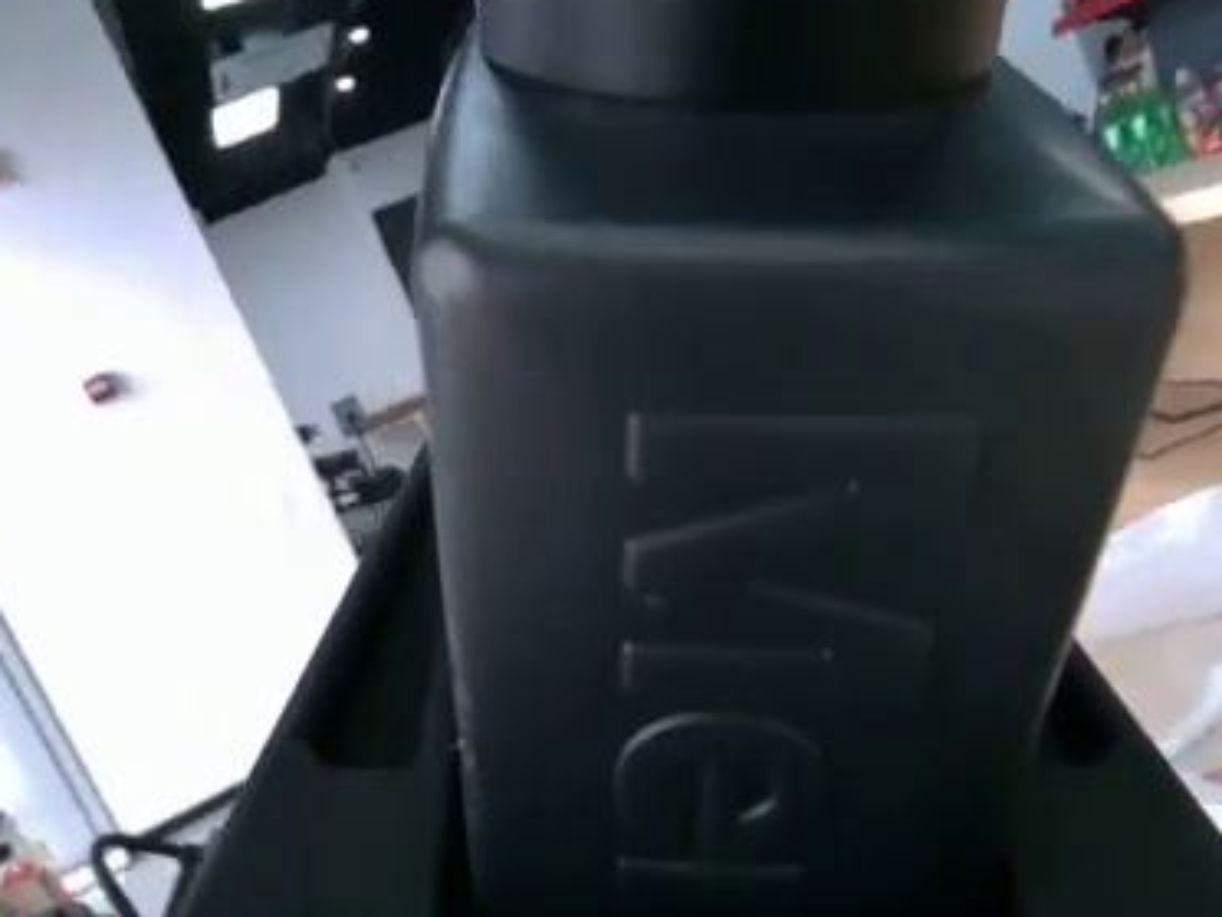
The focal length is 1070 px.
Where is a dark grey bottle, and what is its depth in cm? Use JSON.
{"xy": [799, 271], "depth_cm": 4.9}
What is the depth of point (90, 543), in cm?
325.7
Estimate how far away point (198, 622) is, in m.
3.386
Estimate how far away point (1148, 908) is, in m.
0.070
